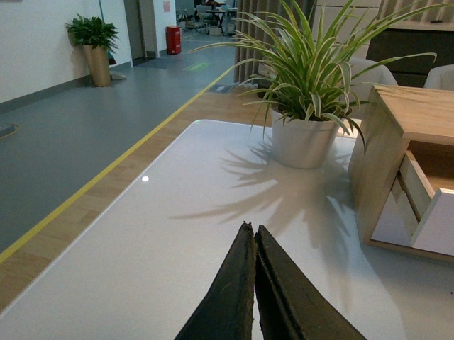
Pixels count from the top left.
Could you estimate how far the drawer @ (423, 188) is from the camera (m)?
0.314 m
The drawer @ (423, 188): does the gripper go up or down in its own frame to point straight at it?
down
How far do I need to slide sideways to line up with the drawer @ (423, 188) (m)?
0.211 m to the right
